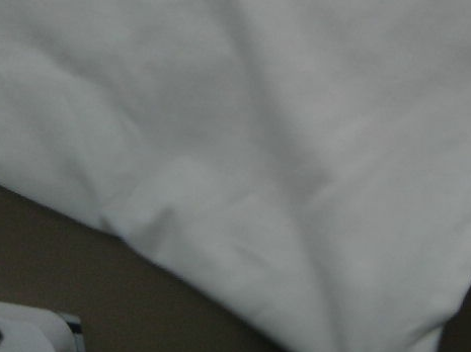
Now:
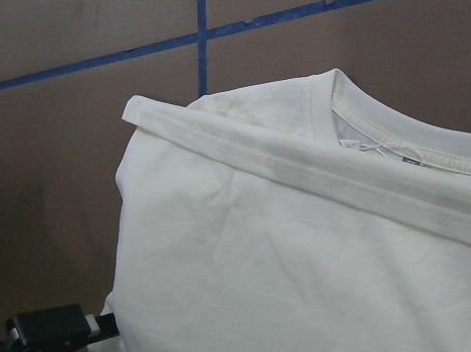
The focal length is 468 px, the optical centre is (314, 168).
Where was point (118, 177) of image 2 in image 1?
out of view
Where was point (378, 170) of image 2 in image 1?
out of view
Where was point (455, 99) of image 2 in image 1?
out of view
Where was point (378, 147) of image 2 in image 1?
out of view
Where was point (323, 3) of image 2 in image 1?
out of view
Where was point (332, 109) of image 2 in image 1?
out of view
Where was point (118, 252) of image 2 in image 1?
out of view
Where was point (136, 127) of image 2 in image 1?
out of view
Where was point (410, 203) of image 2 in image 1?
out of view
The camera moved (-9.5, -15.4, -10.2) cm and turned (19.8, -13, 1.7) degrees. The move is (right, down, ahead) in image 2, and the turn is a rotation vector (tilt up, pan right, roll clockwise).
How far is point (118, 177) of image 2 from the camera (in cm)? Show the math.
Match in image 1: out of view, so can't triangulate
Estimated depth ≈ 46.2 cm
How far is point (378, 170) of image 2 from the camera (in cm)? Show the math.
Match in image 1: out of view, so can't triangulate
Estimated depth ≈ 35.1 cm
